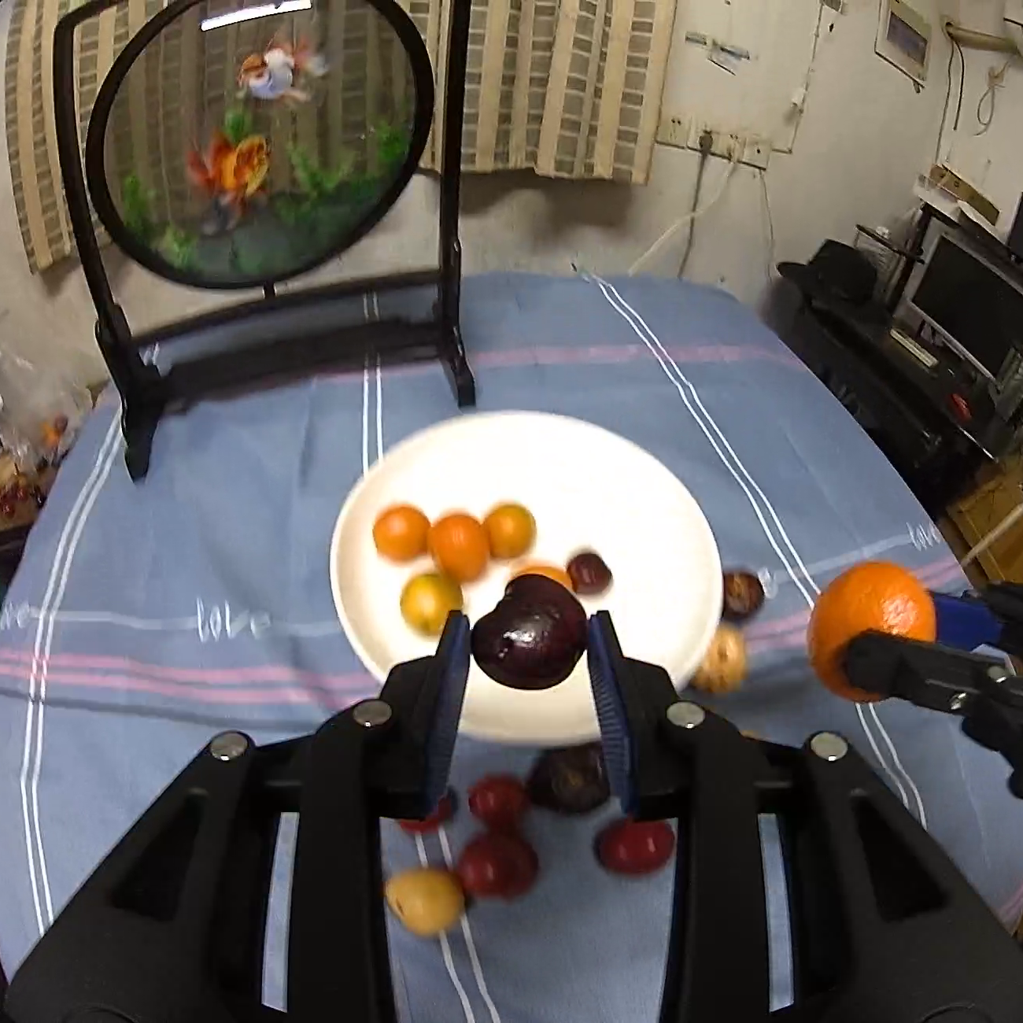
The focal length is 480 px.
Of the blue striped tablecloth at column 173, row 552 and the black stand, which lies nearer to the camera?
blue striped tablecloth
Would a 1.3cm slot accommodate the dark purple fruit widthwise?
No
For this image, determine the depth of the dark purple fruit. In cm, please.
11
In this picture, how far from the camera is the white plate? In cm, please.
37
